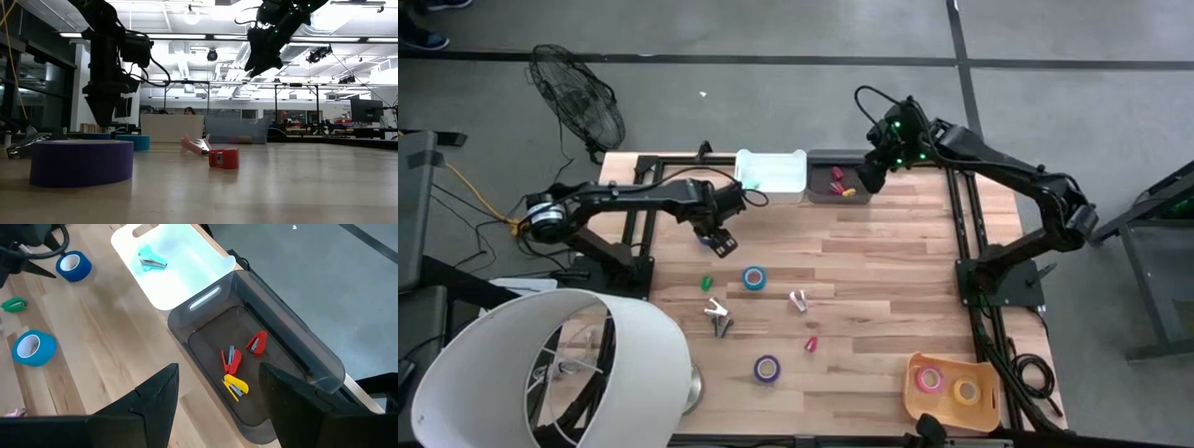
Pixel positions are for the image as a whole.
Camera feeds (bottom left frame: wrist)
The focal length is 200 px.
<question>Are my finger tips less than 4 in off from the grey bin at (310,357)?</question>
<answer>No</answer>
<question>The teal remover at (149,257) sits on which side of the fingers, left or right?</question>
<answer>My answer: left.</answer>
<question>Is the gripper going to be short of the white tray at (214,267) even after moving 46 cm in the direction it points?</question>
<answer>No</answer>
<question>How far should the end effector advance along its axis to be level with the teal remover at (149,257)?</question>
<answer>308 mm ahead.</answer>
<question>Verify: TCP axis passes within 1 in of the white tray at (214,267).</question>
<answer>No</answer>
